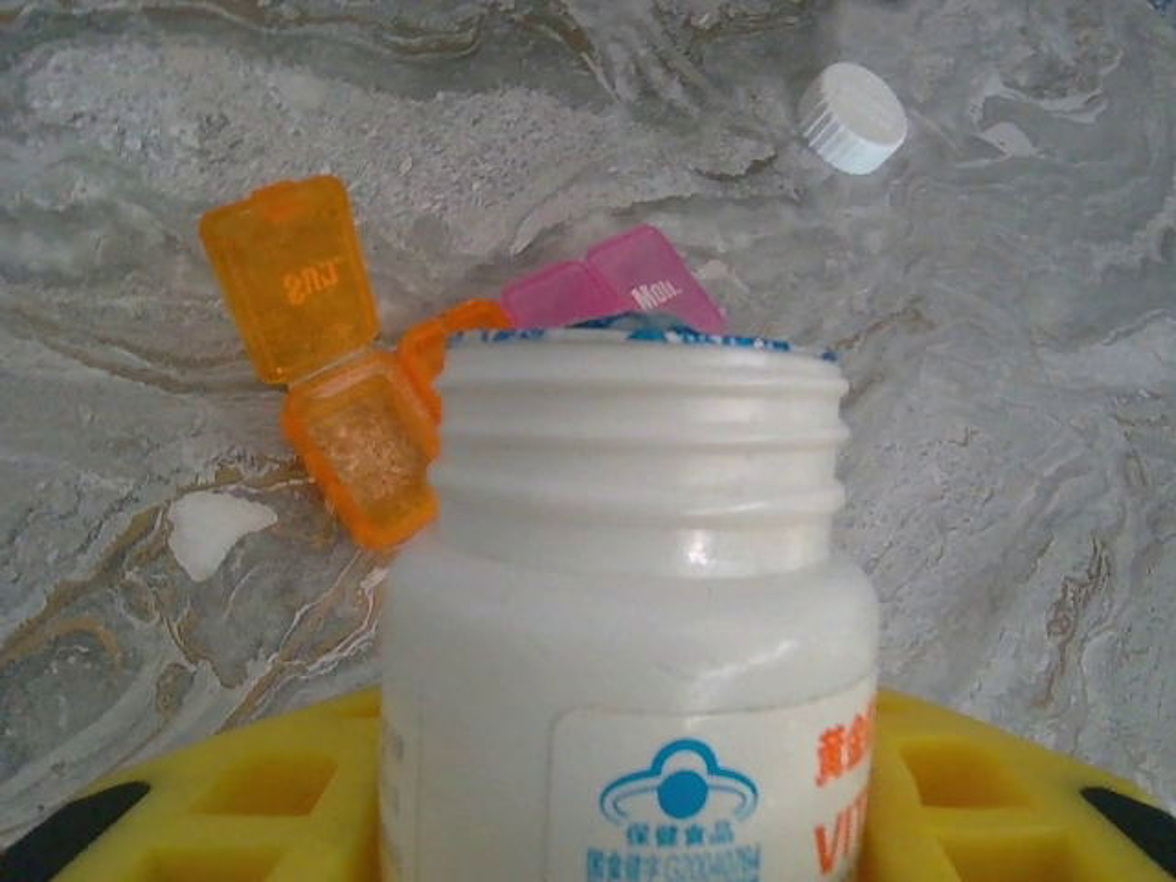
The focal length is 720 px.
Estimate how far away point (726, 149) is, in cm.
26.0
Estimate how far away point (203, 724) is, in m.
0.147
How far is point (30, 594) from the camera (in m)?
0.143
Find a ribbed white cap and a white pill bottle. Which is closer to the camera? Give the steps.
Ribbed white cap: pixel (851, 114), depth ≈ 27.4 cm
White pill bottle: pixel (631, 634), depth ≈ 5.0 cm
Depths: 5.0 < 27.4
Closer to the camera: white pill bottle
